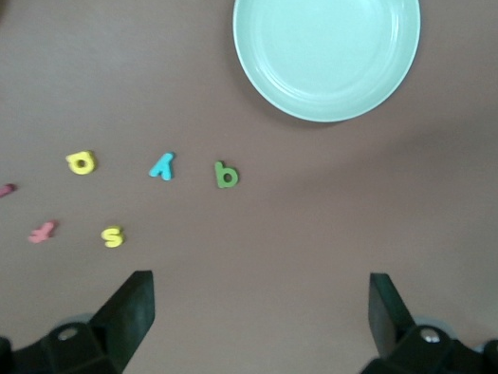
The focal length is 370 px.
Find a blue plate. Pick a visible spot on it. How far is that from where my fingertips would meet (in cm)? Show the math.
Where the fingertips would meet: pixel (264, 281), depth ≈ 16.4 cm
Blue plate: pixel (327, 6), depth ≈ 39.7 cm
Ahead = object depth - fingertip depth = 39.7 - 16.4 = 23.3 cm
Right of the fingertips ≈ 5.3 cm
Down from the fingertips ≈ -21.3 cm
Total distance = sqrt(ahead^2 + right^2 + down^2) = sqrt(23.3^2 + 5.3^2 + (-21.3)^2) = 32.0 cm
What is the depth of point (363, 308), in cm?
49.6
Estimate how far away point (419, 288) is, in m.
0.49
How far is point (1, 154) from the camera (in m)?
0.41
